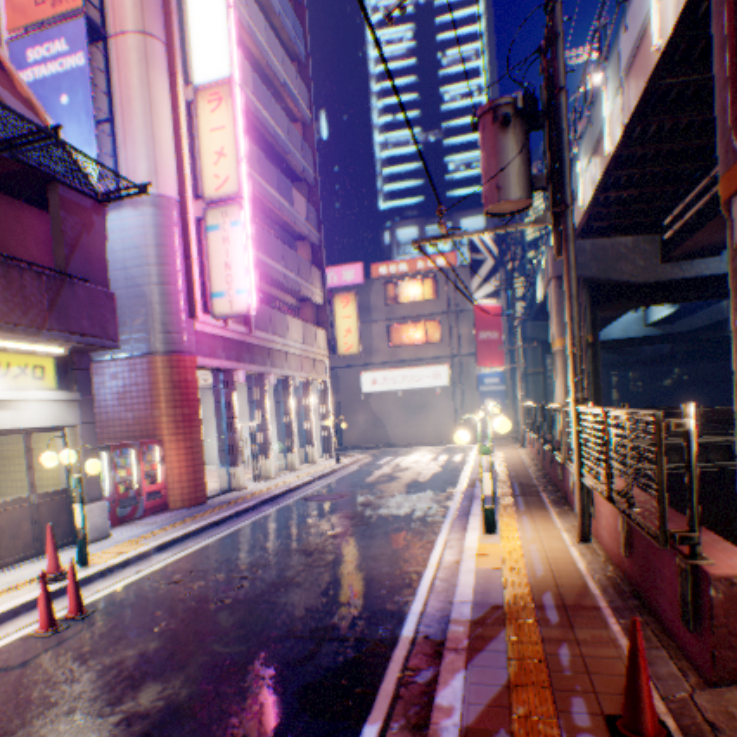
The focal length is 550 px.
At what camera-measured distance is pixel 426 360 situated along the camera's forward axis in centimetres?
3941

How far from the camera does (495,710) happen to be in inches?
166

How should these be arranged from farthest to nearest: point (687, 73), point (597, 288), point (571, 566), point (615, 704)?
point (597, 288)
point (687, 73)
point (571, 566)
point (615, 704)

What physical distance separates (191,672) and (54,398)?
24.2 ft

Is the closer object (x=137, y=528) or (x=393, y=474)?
(x=137, y=528)

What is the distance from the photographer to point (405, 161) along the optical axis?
69.6 m

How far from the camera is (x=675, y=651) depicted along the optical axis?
5.06 meters

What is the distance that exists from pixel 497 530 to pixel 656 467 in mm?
6081

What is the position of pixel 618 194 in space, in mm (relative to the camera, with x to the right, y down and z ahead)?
(8515, -5809, 20994)

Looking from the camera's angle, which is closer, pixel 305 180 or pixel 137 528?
pixel 137 528

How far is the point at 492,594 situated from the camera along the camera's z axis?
6933mm

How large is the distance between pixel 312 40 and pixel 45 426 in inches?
2933

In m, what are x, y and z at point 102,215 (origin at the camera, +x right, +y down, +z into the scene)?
(-5.76, -3.23, 11.96)

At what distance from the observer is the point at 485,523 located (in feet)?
33.5

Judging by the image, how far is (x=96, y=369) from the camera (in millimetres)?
16010

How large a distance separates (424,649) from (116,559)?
6.66m

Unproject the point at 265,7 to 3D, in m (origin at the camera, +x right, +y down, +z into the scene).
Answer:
(-4.92, -16.29, 27.43)

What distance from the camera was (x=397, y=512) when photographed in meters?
13.9

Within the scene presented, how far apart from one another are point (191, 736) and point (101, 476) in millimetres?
8882

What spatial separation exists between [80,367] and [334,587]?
7606 mm

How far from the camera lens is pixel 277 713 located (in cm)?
459

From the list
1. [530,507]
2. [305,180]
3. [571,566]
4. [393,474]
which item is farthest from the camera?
[305,180]

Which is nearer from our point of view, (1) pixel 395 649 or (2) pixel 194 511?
(1) pixel 395 649
